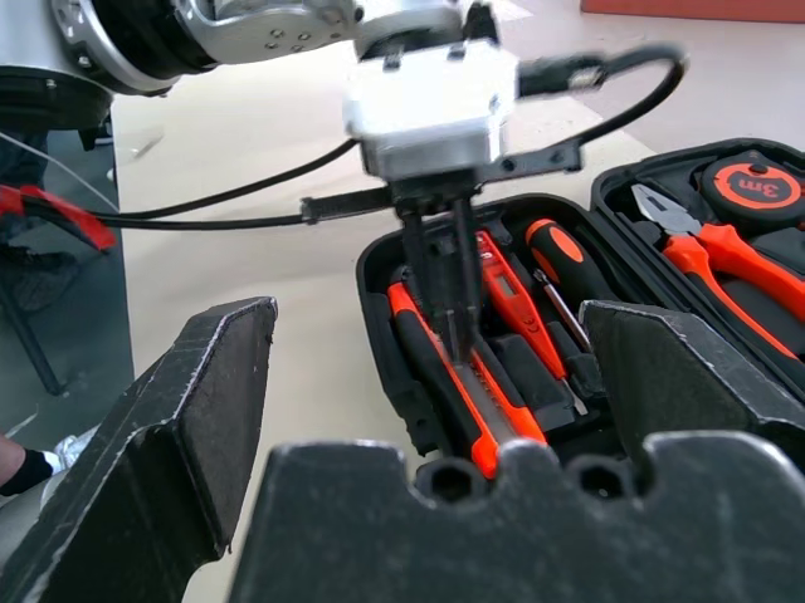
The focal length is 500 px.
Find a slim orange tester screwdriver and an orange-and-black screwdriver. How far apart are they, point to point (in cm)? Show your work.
Slim orange tester screwdriver: pixel (508, 315), depth: about 25.3 cm
Orange-and-black screwdriver: pixel (555, 244), depth: about 27.7 cm
Difference in the image plane: about 5.0 cm
Depth difference = 27.7 - 25.3 = 2.4 cm
Straight-line distance = sqrt(difference in the image plane^2 + depth difference^2) = sqrt(5.0^2 + 2.4^2) = 5.5 cm
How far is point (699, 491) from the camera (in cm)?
4.9
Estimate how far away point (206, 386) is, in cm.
6.7
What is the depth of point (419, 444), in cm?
20.7
